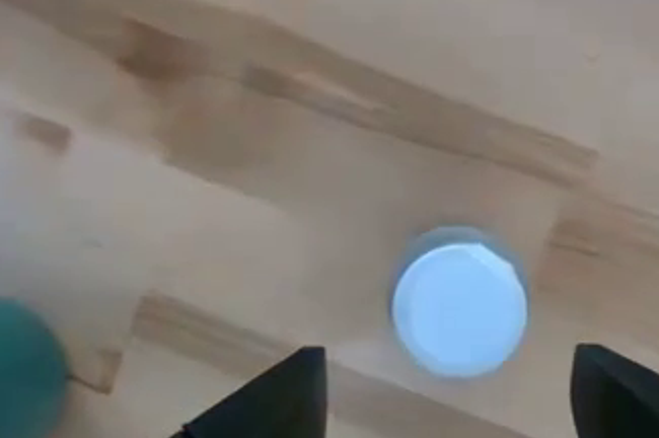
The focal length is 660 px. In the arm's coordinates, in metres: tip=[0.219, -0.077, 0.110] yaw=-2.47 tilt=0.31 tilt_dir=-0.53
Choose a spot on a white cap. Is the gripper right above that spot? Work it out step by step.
White cap: pixel (461, 295)
Going straight down, the gripper lands at: (468, 350)
Offset right in the picture ≈ -0.001 m
Offset up in the picture ≈ 0.011 m
Picture right, in the arm's axes = (cos(yaw), sin(yaw)) = (cos(-2.47), sin(-2.47)) = (-0.783, -0.622)
Picture up, in the arm's axes = (-sin(yaw), cos(yaw)) = (0.622, -0.783)
Move = offset right × picture right + offset up × picture up = -0.001 × (-0.783, -0.622) + 0.011 × (0.622, -0.783) = (0.008, -0.008) m
Goal = tip + move = (0.219, -0.077) + (0.008, -0.008) = (0.227, -0.085) m
Distance to move = √(0.008² + (-0.008)²) = 0.011 m
Lined up (within 0.02 m)? 0.011 < 0.02, so yes
